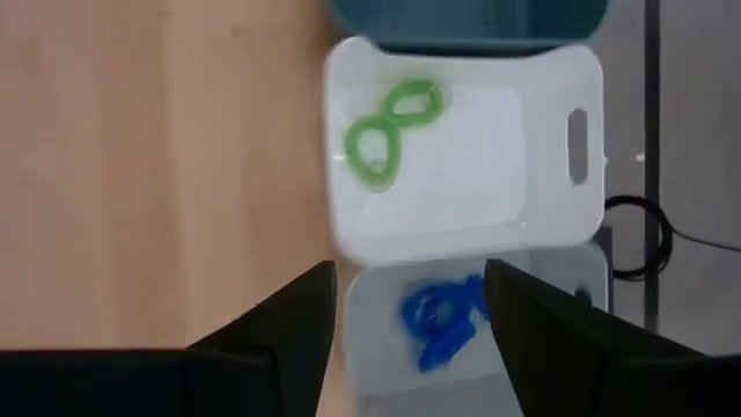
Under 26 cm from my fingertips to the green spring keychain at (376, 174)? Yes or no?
yes

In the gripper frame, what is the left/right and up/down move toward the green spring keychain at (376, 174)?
0.7 cm to the left and 2.2 cm down

